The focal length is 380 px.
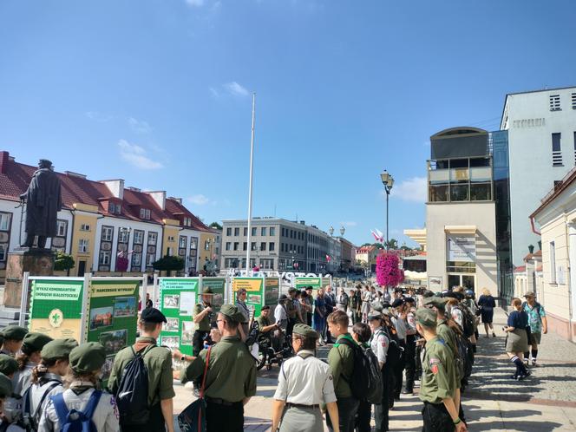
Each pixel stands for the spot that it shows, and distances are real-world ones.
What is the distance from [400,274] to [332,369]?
22984 mm

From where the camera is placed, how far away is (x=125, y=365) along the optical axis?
3227 mm

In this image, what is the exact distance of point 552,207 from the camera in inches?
567

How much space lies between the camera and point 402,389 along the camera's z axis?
8016 millimetres

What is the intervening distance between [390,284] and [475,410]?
18092mm

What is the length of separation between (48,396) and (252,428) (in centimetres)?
357

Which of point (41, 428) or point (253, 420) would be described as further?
point (253, 420)

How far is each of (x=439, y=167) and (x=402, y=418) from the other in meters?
29.4

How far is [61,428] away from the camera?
8.19ft

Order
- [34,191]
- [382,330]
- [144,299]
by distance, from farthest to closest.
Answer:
[34,191] → [144,299] → [382,330]

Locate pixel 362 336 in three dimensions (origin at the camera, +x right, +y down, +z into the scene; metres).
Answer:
(0.88, 1.42, 4.47)

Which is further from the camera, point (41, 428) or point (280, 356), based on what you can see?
point (280, 356)

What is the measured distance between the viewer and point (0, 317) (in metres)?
9.32

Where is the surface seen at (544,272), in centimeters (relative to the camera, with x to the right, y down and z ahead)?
(1130, 251, 1664)

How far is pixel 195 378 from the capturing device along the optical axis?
343cm

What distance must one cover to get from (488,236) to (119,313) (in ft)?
97.9

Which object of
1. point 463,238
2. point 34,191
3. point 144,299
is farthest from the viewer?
point 463,238

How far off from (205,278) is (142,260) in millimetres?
48342

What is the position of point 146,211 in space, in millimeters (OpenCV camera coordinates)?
(-20789, -699, 55312)

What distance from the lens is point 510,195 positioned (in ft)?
99.0

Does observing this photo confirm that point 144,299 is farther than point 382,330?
Yes

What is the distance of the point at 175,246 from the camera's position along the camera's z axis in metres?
59.2

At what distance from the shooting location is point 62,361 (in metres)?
2.99
